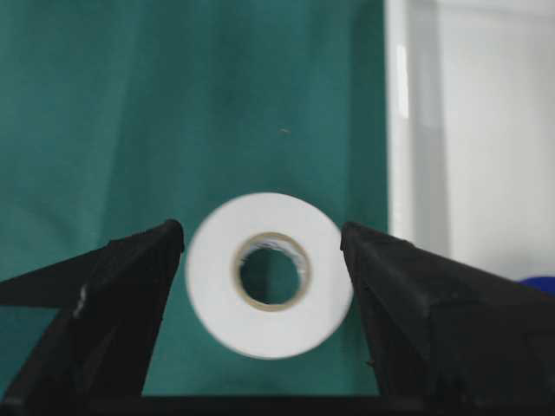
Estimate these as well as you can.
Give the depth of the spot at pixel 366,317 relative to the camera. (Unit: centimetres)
13 centimetres or so.
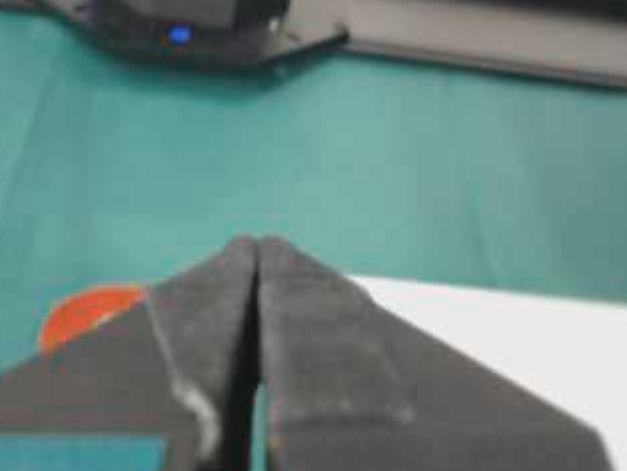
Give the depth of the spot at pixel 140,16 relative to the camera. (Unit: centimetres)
79 centimetres or so.
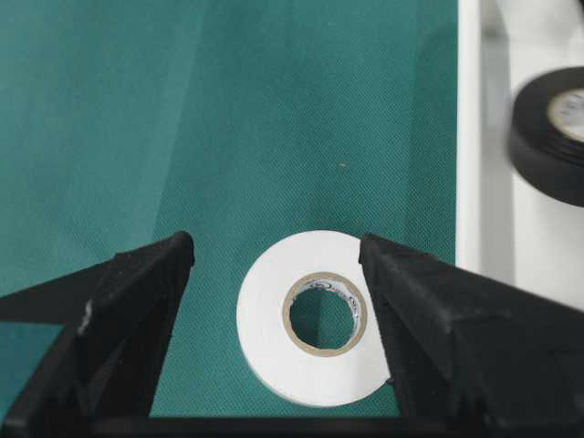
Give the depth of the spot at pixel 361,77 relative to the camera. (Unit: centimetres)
32 centimetres or so.
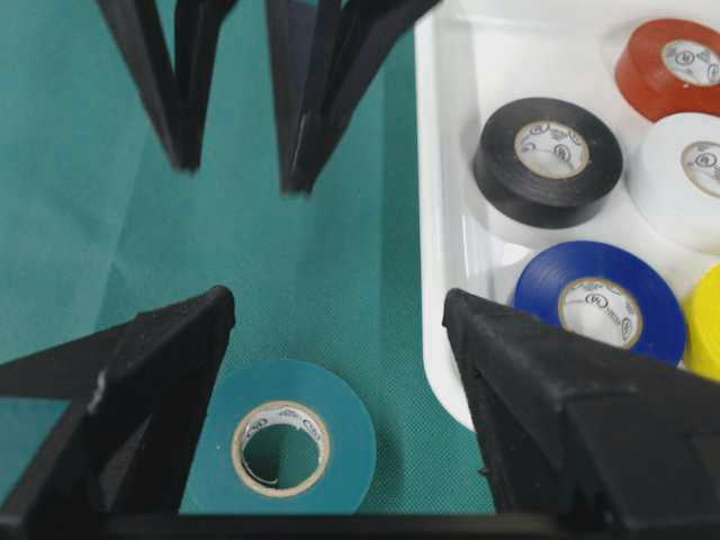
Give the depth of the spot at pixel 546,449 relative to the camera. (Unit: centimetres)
10 centimetres or so.
